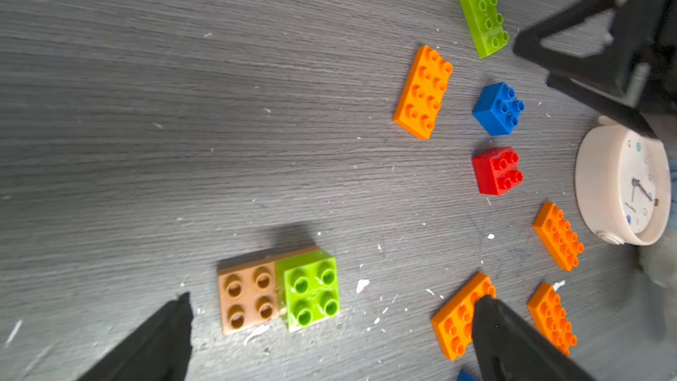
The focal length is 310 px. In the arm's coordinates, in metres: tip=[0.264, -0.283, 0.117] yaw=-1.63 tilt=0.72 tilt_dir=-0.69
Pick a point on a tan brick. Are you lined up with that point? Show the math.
Tan brick: pixel (248, 295)
Going straight down, the gripper lands at: (250, 250)
Error right in the image ≈ -0.004 m
Error up in the image ≈ -0.021 m
Image right, in the arm's axes = (cos(yaw), sin(yaw)) = (cos(-1.63), sin(-1.63)) = (-0.059, -0.998)
Image up, in the arm's axes = (-sin(yaw), cos(yaw)) = (0.998, -0.059)
Move = error right * image right + error up * image up = -0.004 * (-0.059, -0.998) + (-0.021) * (0.998, -0.059) = (-0.021, 0.005) m
New position = tip + move = (0.264, -0.283) + (-0.021, 0.005) = (0.243, -0.278) m
Distance to move = sqrt((-0.021)^2 + 0.005^2) = 0.022 m
Lined up (within 0.02 m)? 0.022 >= 0.02, so no
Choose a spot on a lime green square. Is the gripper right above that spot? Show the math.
Lime green square: pixel (311, 290)
Going straight down, the gripper lands at: (250, 250)
Error right in the image ≈ 0.027 m
Error up in the image ≈ -0.017 m
Image right, in the arm's axes = (cos(yaw), sin(yaw)) = (cos(-1.63), sin(-1.63)) = (-0.059, -0.998)
Image up, in the arm's axes = (-sin(yaw), cos(yaw)) = (0.998, -0.059)
Move = error right * image right + error up * image up = 0.027 * (-0.059, -0.998) + (-0.017) * (0.998, -0.059) = (-0.019, -0.026) m
New position = tip + move = (0.264, -0.283) + (-0.019, -0.026) = (0.245, -0.309) m
Distance to move = sqrt((-0.019)^2 + (-0.026)^2) = 0.032 m
Lined up (within 0.02 m)? 0.032 >= 0.02, so no
